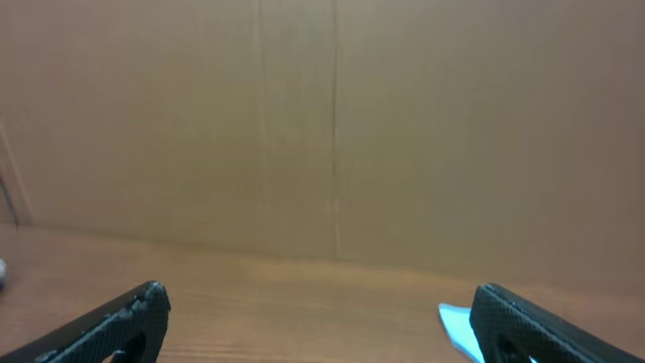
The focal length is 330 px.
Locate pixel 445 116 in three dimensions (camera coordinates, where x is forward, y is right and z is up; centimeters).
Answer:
(55.9, 21.6, 10.9)

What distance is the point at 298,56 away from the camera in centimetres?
57.9

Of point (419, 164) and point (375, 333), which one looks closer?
point (375, 333)

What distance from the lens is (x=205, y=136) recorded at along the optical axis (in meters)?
0.668

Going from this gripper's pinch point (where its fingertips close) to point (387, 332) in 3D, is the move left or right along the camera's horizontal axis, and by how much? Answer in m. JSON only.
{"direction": "right", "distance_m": 0.103}

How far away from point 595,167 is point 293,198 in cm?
52.7

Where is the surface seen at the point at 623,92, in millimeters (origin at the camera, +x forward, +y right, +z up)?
(492, 461, 133)

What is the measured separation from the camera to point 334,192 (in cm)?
64.5

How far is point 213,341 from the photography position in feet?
1.566

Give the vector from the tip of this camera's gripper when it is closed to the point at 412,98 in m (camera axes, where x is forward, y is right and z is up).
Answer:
(0.466, 0.160, 0.175)

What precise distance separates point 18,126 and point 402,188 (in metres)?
0.895

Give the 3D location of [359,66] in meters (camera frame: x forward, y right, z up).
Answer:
(0.562, 0.068, 0.196)

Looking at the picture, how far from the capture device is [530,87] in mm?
516

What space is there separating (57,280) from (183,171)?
31.3 centimetres

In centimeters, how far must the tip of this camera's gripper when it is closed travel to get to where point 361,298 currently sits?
50.8

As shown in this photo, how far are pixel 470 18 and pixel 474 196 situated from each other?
29.6 cm

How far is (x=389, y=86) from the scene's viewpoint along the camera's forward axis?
56.3 cm

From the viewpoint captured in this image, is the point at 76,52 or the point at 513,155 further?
the point at 76,52

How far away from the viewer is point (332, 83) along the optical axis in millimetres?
582

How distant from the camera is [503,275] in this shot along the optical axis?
620mm

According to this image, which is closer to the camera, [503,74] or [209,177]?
[503,74]

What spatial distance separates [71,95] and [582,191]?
40.24 inches

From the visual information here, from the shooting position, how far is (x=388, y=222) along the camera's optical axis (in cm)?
63.9

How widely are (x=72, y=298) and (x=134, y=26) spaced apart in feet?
1.697

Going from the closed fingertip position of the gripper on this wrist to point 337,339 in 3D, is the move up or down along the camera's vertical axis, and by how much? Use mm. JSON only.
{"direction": "down", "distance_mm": 199}

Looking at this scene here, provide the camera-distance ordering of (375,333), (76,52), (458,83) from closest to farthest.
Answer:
(375,333), (458,83), (76,52)

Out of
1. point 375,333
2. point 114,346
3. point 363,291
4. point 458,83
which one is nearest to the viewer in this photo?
point 114,346
